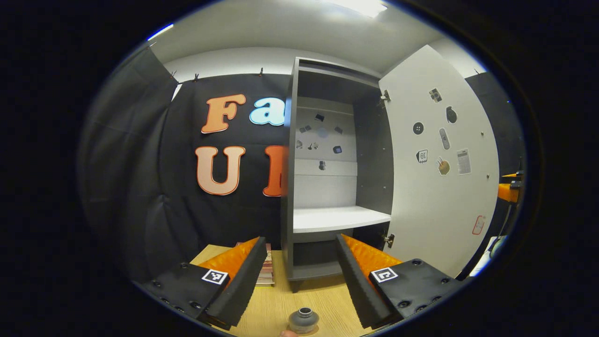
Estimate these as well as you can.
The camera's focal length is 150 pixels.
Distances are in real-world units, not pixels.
The vector from point (215,209) to point (234,175) has a length of 25 centimetres.
The depth of point (234,175) is 74 centimetres.
In this image, the depth of point (180,237) is roughly 65 centimetres.
The range from the camera to point (386,201) is 48 centimetres.
Between point (316,193) and point (386,201), the distance is 31 centimetres.
